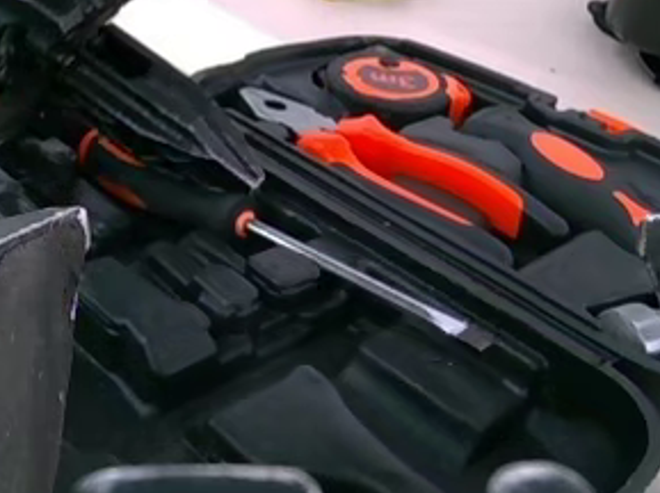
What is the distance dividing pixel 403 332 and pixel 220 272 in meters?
0.056

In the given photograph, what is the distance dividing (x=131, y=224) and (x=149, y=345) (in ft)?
0.218

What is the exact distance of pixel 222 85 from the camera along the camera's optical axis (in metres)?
0.385

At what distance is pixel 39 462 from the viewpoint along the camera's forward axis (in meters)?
0.082

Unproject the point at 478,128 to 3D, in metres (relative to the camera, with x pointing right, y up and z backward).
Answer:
(0.061, 0.049, -0.370)

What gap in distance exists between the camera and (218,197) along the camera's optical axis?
0.961 feet

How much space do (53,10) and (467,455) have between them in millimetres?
173

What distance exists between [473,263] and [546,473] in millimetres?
220

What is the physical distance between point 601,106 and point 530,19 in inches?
5.85

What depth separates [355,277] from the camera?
0.272m

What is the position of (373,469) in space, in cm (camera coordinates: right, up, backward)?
(1.0, -5.1, -20.8)

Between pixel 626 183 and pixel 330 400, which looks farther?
pixel 626 183

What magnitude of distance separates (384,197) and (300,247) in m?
0.036

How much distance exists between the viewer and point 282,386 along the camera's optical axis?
22.7 centimetres

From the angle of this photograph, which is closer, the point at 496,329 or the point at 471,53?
the point at 496,329

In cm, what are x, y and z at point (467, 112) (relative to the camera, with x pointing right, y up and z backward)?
(6.0, 5.9, -39.7)

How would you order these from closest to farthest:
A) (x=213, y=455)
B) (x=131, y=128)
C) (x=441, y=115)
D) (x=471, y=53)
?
1. (x=213, y=455)
2. (x=131, y=128)
3. (x=441, y=115)
4. (x=471, y=53)

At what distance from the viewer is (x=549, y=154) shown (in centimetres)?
33.9

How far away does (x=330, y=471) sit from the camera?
0.686 feet

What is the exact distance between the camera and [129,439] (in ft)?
0.734

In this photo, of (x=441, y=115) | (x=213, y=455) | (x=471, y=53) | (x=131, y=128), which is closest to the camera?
(x=213, y=455)

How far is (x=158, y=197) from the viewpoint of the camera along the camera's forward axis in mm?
295

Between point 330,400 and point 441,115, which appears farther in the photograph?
point 441,115
